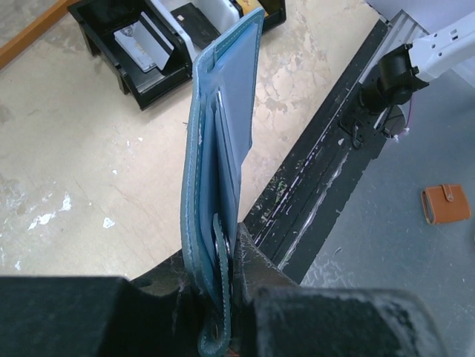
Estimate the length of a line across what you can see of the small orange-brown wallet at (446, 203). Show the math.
Actual size ≈ 8.1 cm
Edges: (443, 184), (449, 222)
Size in the image = √((449 - 443)² + (222 - 184)²) = 38 px
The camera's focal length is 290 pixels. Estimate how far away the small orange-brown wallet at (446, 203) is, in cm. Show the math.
Depth = focal length × actual size / size in the image = 290 × 8.1 / 38 = 61.8 cm
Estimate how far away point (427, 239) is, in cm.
60.0
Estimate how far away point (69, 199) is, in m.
0.455
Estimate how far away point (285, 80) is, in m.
0.603
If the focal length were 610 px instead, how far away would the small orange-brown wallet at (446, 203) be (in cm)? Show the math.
Depth = focal length × actual size / size in the image = 610 × 8.1 / 38 = 130.0 cm
